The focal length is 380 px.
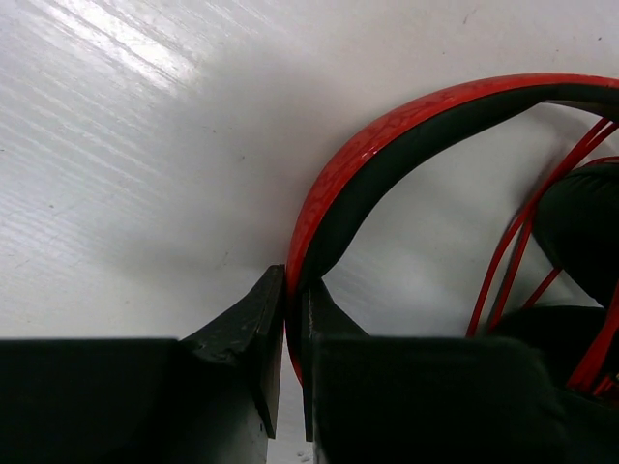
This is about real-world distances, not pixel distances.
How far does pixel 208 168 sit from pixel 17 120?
0.061 metres

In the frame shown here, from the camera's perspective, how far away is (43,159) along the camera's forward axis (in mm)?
127

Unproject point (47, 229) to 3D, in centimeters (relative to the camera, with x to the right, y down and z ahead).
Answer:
(-9.3, -0.2, 13.4)

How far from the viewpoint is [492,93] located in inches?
4.54

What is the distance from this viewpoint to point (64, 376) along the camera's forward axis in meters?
0.035

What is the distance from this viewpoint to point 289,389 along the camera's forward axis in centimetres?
18.0

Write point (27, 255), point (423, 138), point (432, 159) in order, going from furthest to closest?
point (432, 159) → point (27, 255) → point (423, 138)

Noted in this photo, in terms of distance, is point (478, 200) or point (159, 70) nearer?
point (159, 70)

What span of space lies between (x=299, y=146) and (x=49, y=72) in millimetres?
85

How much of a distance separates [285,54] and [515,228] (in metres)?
0.131

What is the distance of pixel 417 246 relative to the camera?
0.171 meters

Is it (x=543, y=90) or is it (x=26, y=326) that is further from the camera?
(x=26, y=326)

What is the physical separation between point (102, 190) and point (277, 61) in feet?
0.254

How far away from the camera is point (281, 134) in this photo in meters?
0.142

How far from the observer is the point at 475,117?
116mm

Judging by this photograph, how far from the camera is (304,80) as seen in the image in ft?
0.453

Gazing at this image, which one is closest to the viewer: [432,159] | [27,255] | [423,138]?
[423,138]

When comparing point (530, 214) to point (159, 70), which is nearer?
point (159, 70)

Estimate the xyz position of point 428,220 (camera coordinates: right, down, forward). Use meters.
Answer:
(0.053, -0.006, 0.168)

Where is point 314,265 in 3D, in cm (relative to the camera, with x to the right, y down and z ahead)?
(0.2, 1.0, 12.3)

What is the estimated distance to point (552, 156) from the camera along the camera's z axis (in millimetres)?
173

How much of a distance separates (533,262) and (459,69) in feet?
0.341

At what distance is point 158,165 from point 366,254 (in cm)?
9.1
